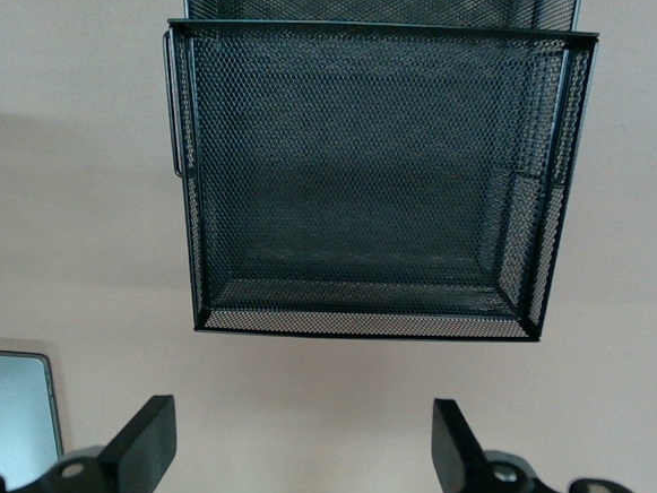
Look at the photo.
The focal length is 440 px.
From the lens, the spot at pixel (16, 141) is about 16.7 in away.
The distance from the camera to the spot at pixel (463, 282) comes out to 15.9 in.
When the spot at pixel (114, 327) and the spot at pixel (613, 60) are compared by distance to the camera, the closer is the spot at pixel (613, 60).
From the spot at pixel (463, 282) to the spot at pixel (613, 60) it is 9.6 in.
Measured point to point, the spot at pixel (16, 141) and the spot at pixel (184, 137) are 9.9 in apart.
